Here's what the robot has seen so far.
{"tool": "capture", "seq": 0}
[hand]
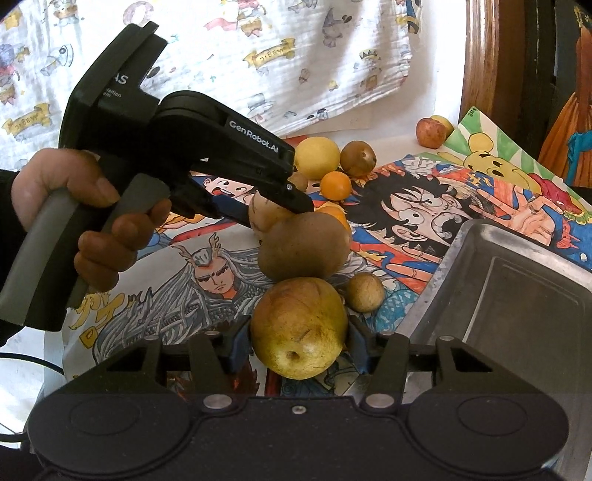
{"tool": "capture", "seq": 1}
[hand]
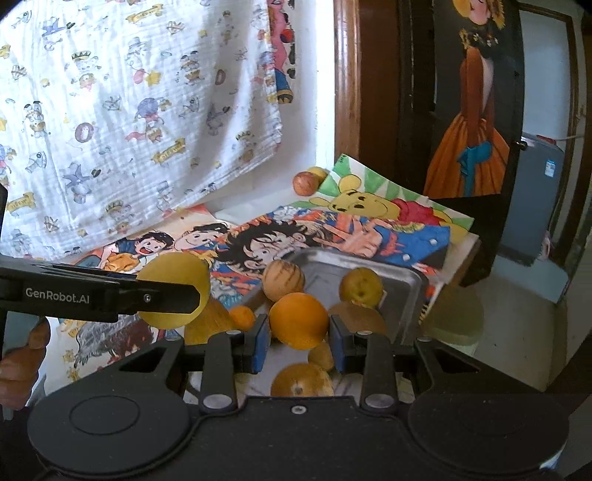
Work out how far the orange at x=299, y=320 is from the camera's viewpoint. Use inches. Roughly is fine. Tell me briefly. Depth: 5 in.
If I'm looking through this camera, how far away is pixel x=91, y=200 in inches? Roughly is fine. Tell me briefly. About 15 in from the camera.
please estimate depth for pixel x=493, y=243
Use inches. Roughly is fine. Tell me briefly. Maybe 50 in.
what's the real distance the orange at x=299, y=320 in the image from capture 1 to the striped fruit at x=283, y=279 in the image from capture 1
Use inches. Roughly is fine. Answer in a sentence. It's about 8 in.
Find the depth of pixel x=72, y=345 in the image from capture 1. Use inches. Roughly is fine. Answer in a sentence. It's about 10 in away.
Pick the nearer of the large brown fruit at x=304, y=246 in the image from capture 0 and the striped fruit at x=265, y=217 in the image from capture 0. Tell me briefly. Going with the large brown fruit.
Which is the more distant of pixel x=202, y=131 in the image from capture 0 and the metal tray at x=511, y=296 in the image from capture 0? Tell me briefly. the metal tray at x=511, y=296 in the image from capture 0
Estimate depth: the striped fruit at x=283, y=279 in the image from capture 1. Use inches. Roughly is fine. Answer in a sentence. It's about 13 in away.
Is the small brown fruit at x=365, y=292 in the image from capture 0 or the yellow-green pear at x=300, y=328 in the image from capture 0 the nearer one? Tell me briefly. The yellow-green pear.
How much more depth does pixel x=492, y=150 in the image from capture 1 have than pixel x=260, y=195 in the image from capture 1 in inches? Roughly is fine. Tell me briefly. About 10 in.
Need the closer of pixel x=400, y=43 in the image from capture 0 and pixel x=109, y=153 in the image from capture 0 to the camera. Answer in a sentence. Pixel x=109, y=153 in the image from capture 0 sits closer.
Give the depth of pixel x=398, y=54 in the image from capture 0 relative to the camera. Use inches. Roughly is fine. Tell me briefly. Roughly 14 in from the viewpoint.
